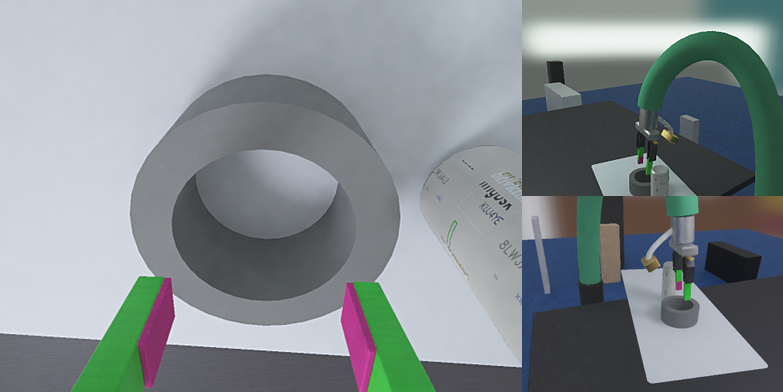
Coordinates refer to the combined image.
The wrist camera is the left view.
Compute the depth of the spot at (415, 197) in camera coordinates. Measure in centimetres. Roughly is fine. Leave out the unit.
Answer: 18
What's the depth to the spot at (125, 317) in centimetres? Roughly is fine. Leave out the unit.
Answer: 10
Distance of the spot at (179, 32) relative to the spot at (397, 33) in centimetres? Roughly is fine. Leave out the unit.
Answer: 9
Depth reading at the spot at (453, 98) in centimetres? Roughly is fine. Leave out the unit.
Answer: 16
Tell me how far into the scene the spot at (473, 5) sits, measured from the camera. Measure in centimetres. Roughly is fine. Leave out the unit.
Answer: 14
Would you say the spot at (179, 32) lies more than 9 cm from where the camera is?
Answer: yep
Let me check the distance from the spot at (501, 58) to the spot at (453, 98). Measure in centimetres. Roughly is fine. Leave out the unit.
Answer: 2
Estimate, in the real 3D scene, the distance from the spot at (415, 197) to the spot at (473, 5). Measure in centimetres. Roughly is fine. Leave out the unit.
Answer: 9
